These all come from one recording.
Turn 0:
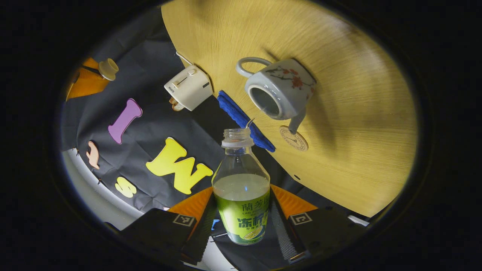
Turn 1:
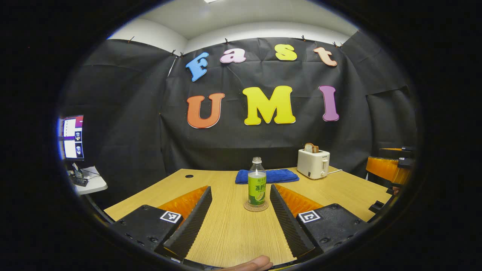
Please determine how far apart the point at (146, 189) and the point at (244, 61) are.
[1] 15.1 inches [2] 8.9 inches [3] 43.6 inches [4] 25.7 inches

3

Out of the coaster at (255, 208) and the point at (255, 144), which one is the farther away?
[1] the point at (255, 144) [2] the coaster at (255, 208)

1

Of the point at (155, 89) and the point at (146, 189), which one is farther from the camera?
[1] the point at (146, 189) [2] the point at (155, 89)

2

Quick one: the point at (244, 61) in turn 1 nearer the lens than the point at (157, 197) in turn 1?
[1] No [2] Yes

1

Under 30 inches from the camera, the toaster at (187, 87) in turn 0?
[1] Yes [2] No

1

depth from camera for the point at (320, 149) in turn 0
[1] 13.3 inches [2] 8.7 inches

2

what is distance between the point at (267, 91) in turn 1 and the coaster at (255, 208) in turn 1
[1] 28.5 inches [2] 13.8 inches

1

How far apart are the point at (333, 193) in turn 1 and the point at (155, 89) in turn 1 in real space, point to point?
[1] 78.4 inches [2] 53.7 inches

2

